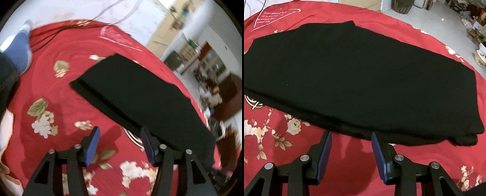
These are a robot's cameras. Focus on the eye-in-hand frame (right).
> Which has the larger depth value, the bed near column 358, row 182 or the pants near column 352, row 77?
The pants.
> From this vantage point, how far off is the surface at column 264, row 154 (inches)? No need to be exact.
Approx. 5 inches.
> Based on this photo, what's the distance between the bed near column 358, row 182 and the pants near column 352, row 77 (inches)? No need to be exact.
Approx. 6 inches.
